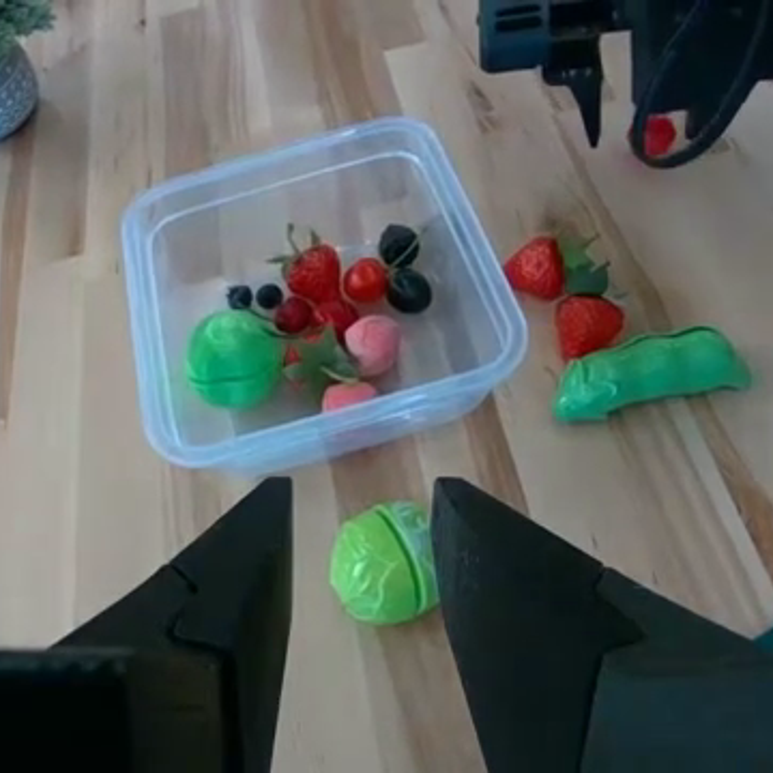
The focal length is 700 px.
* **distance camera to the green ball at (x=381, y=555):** 291 millimetres
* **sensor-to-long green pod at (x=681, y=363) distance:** 323 millimetres
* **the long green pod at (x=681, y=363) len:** 85 millimetres
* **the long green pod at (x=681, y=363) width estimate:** 28 millimetres
